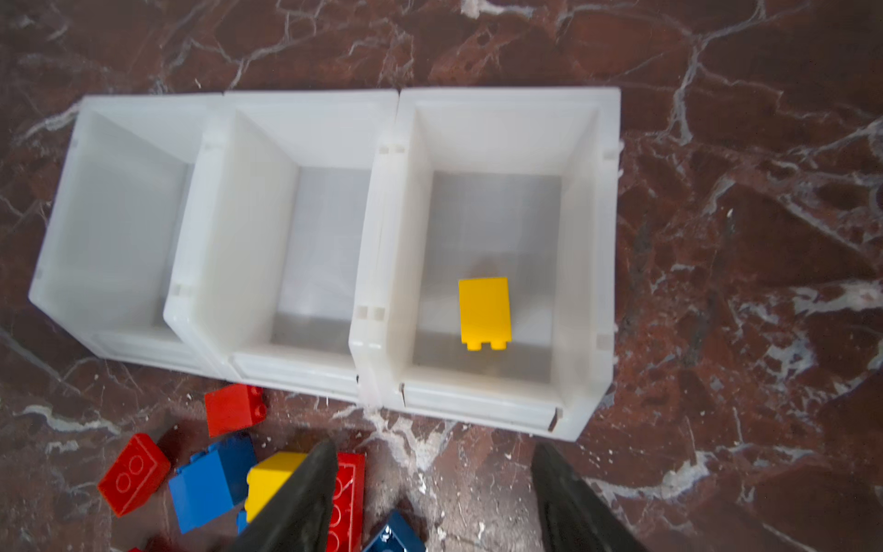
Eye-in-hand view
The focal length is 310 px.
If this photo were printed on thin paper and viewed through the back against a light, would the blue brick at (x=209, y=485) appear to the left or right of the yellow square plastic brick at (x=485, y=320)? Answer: Right
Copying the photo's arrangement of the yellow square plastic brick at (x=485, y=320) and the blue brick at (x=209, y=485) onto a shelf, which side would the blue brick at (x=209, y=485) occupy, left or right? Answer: Left
